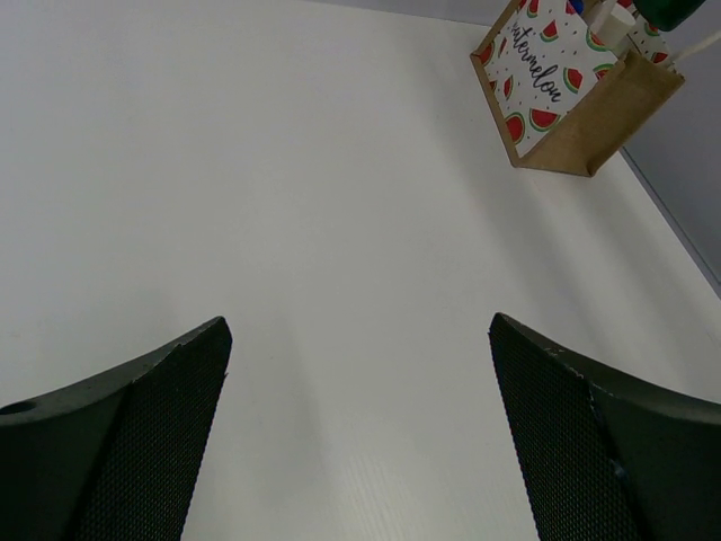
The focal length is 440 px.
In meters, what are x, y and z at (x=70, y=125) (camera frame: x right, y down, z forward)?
(-0.247, -0.125, 0.366)

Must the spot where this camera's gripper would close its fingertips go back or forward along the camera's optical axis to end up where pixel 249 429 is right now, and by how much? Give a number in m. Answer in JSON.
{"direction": "forward", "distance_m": 0.157}

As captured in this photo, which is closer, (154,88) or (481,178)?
(154,88)

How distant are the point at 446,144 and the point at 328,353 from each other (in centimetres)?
30.9

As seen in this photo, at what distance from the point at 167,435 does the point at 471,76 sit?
0.644m

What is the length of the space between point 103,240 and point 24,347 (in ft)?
0.298

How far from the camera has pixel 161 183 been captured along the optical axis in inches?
14.60

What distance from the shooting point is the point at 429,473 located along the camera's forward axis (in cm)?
33.7

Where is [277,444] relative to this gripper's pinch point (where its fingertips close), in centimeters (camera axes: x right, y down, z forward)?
(-5.9, 10.2, 15.9)

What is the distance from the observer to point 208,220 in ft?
1.217

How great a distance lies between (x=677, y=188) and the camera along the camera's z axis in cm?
70.6

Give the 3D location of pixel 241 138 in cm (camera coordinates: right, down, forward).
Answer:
(-11.9, -13.1, 42.4)

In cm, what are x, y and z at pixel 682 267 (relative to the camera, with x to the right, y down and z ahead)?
(42.7, -0.9, 58.6)

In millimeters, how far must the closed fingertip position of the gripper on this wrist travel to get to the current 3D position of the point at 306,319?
217

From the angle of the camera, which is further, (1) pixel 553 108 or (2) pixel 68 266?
(1) pixel 553 108

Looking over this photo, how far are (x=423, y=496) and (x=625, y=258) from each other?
0.408 meters

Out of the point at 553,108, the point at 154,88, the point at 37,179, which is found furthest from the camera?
the point at 553,108

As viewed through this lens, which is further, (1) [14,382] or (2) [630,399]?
(1) [14,382]

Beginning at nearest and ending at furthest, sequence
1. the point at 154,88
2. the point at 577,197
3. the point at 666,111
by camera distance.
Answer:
the point at 154,88 < the point at 577,197 < the point at 666,111

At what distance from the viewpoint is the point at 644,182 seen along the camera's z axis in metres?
0.705

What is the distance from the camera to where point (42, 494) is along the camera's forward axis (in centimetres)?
6.4

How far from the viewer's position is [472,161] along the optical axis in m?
0.532

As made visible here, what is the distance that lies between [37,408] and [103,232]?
300 mm

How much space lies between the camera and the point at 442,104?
0.566 meters

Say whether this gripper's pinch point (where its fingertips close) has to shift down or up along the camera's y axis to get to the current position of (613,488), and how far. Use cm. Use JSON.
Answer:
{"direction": "down", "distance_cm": 1.9}

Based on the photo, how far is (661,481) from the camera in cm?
6.3

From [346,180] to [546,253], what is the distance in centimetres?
24.5
